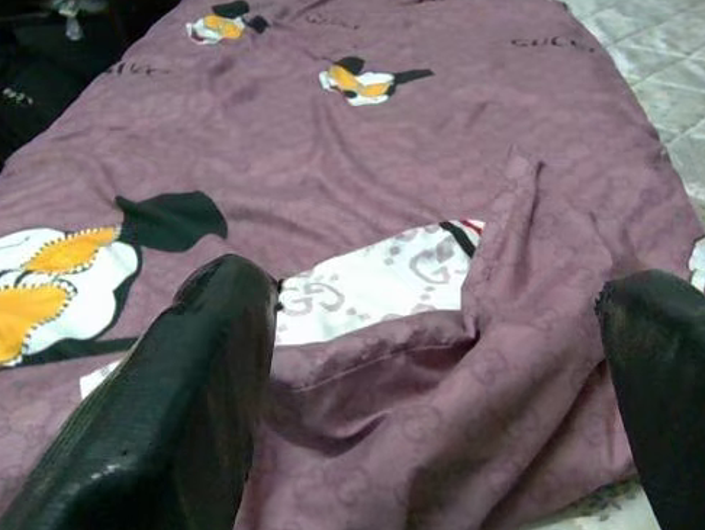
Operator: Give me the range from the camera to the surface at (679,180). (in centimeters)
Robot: 44.7
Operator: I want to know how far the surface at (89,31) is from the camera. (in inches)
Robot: 46.0
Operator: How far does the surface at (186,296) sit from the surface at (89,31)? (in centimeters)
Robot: 127.0
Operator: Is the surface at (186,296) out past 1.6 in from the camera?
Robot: yes
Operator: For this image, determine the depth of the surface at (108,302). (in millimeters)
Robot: 402
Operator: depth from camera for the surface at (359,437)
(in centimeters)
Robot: 24.9
